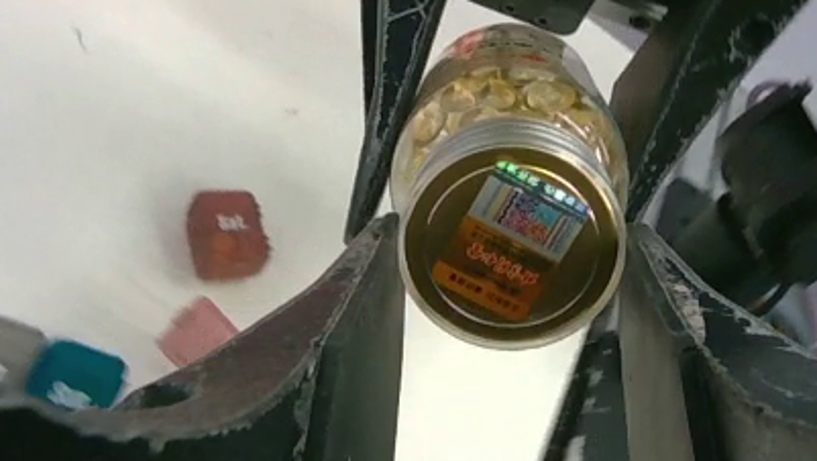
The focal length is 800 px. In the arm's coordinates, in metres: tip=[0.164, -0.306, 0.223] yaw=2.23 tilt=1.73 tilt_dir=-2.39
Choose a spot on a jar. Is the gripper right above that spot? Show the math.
Jar: pixel (510, 176)
Going straight down, the gripper lands at: (513, 238)
Gap right in the image ≈ -0.011 m
Gap up in the image ≈ -0.006 m, after correcting for the viewing angle (in raw pixels, the point is above the landing spot)
Image right, in the arm's axes = (cos(yaw), sin(yaw)) = (cos(2.23), sin(2.23)) = (-0.612, 0.790)
Image up, in the arm's axes = (-sin(yaw), cos(yaw)) = (-0.790, -0.612)
Move = gap right · image right + gap up · image up = -0.011 · (-0.612, 0.790) + (-0.006) · (-0.790, -0.612) = (0.011, -0.005) m
Target = tip + move = (0.164, -0.306) + (0.011, -0.005) = (0.175, -0.311) m
Length of the move = √(0.011² + (-0.005)²) = 0.012 m
Lined up (within 0.02 m)? 0.012 < 0.02, so yes
